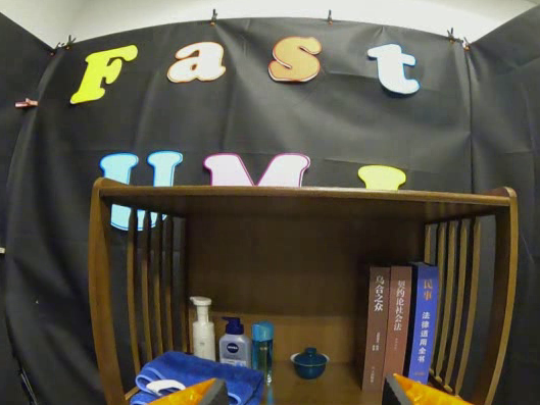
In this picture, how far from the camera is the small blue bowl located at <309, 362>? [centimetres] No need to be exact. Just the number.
54
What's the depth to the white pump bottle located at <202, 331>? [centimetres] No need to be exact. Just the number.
55
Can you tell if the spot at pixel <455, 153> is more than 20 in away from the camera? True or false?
true
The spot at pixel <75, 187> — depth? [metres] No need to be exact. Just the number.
1.09
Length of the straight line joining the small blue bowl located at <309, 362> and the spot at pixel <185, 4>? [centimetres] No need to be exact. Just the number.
167
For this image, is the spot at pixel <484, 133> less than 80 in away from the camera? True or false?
true
